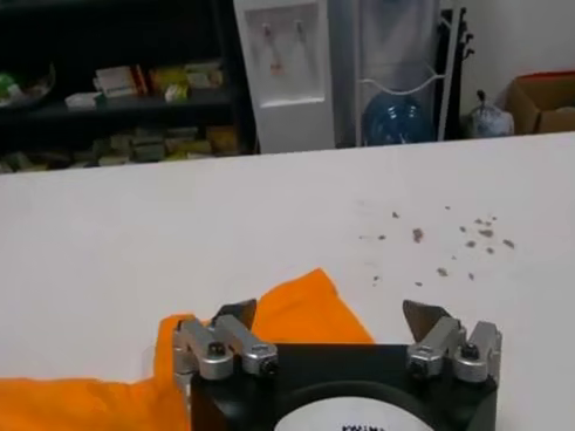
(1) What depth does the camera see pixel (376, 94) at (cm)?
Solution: about 155.5 cm
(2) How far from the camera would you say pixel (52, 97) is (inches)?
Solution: about 67.0 in
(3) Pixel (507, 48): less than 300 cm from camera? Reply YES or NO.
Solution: YES
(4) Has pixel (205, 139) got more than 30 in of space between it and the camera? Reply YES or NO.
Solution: YES
